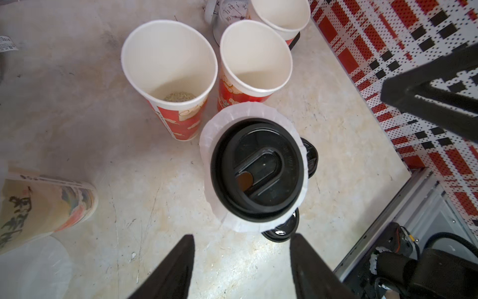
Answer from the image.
width (the black lid at (256, 161)) ... 84 millimetres
the black lid at (256, 161) camera range ... 147 millimetres
